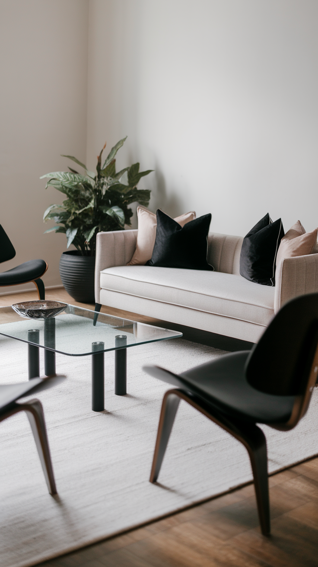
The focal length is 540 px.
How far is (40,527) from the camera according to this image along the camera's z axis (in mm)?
1711

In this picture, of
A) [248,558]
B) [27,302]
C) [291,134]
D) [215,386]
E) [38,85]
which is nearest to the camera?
[248,558]

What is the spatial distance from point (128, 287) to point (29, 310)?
1048 millimetres

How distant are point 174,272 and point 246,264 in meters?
0.55

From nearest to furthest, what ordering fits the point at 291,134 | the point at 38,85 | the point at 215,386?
the point at 215,386 < the point at 291,134 < the point at 38,85

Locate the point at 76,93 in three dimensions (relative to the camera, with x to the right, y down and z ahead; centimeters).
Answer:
(-86, -197, 562)

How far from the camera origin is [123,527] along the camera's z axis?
1714mm

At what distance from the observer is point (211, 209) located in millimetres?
4723

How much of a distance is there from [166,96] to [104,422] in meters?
3.43

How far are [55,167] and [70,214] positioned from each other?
89 centimetres

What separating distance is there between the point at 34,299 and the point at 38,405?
335cm

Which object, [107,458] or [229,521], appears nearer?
[229,521]

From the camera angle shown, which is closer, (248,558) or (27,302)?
(248,558)

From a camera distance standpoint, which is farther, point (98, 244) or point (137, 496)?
point (98, 244)

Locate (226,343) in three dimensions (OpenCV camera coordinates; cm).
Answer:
(49, 43, 393)

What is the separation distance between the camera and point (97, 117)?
5672 millimetres

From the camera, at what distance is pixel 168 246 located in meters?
4.14

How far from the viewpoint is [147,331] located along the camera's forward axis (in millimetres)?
2803

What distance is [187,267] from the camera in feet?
13.6

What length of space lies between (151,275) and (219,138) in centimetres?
150

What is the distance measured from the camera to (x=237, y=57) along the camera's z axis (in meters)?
4.38

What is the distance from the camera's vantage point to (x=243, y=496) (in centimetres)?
193

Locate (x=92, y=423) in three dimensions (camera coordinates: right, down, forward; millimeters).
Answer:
(-306, 645, 2502)
